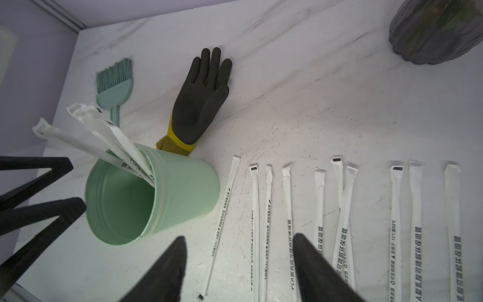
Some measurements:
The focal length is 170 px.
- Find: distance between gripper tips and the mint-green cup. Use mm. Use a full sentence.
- Distance from the claw tips to the mint-green cup is estimated at 214mm.
